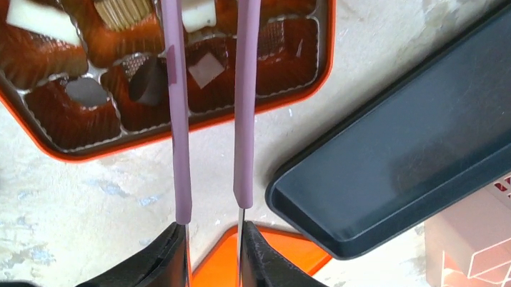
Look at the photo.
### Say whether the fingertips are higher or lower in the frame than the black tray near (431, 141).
In the frame, the fingertips appear lower than the black tray near (431, 141).

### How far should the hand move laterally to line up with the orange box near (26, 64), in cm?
Looks like 10.0 cm to the left.

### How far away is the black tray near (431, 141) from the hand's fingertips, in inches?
12.2 in, roughly.

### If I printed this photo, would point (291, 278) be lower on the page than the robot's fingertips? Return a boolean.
True.

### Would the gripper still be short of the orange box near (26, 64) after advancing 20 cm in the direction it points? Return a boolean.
False

